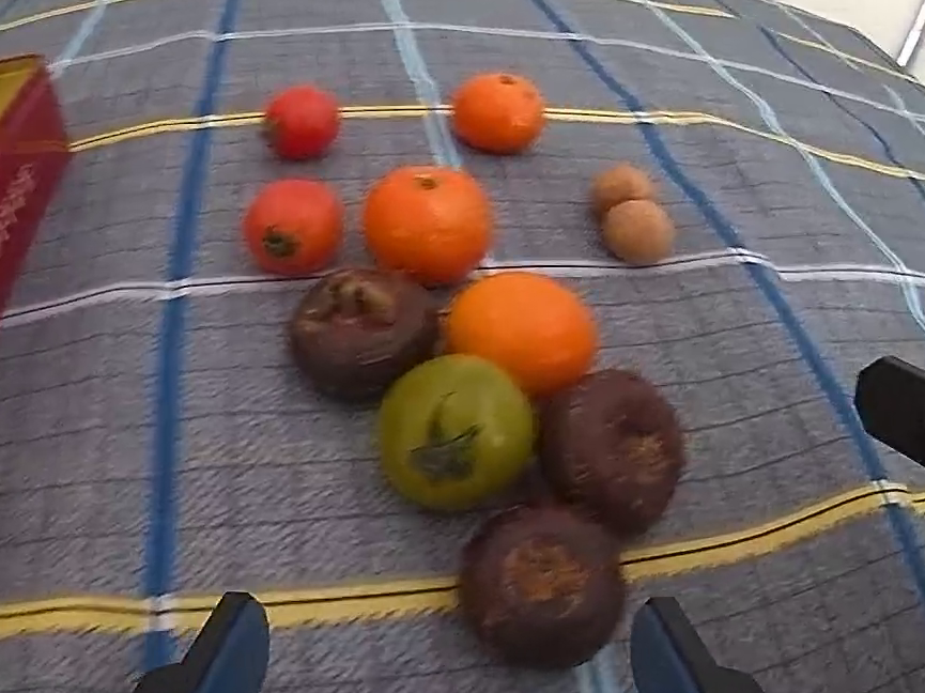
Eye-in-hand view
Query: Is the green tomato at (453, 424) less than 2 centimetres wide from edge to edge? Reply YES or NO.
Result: NO.
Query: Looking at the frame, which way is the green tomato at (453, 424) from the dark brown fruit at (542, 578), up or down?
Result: up
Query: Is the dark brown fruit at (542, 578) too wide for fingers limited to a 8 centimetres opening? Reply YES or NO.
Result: NO.
